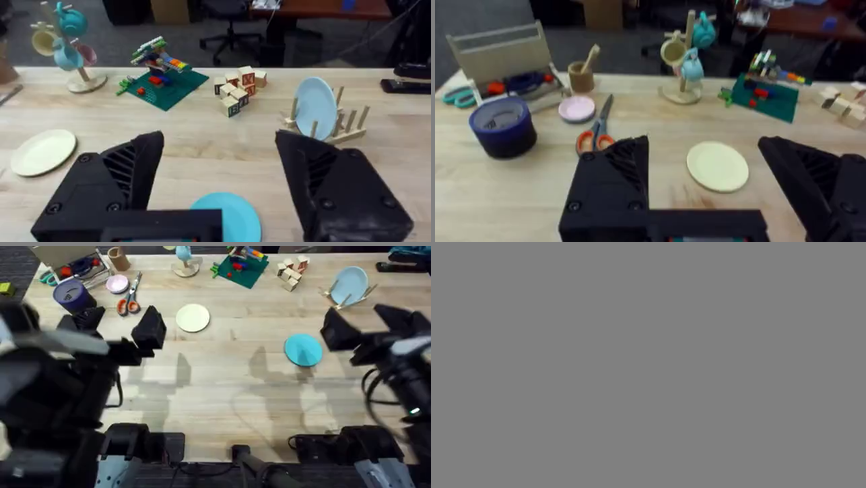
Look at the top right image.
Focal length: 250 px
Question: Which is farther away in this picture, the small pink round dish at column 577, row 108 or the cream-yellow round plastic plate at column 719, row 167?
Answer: That's the small pink round dish.

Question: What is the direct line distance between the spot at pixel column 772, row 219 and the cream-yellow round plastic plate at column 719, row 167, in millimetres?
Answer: Estimated: 121 mm.

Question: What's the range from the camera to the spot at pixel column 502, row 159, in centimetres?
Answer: About 46.2 cm from the camera.

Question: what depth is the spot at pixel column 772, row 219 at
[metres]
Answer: The spot at pixel column 772, row 219 sits about 0.397 m away.

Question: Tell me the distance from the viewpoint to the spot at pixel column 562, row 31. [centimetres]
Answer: I'd say 303.3 cm.

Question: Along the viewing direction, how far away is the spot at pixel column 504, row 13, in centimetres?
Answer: 332.3 cm or so.

